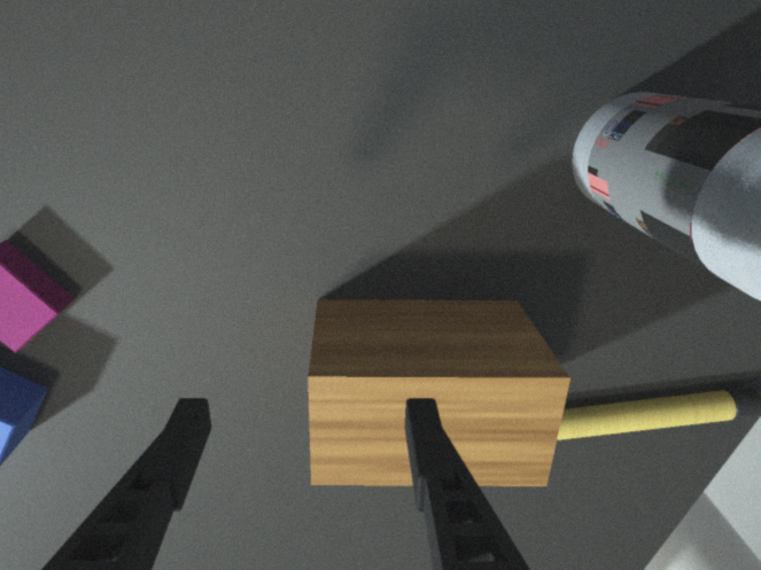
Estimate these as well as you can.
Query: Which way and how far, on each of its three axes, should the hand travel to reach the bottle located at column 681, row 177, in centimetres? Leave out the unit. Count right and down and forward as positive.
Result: 9.7, -4.8, 3.8
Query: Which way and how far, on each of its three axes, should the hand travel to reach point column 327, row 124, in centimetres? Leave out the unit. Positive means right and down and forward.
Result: 0.2, -5.4, 10.7
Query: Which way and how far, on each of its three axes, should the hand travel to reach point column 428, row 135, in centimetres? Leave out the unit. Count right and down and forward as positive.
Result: 4.0, -4.9, 10.8
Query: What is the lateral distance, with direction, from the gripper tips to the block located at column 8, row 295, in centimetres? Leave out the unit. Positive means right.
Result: -12.7
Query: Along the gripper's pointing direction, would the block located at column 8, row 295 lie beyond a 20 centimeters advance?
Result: No.
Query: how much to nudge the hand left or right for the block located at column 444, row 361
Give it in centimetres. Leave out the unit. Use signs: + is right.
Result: 4.3
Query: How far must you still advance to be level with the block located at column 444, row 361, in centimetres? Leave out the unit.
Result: 5.6
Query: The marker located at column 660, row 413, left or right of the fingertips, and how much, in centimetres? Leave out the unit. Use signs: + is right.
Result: 15.2
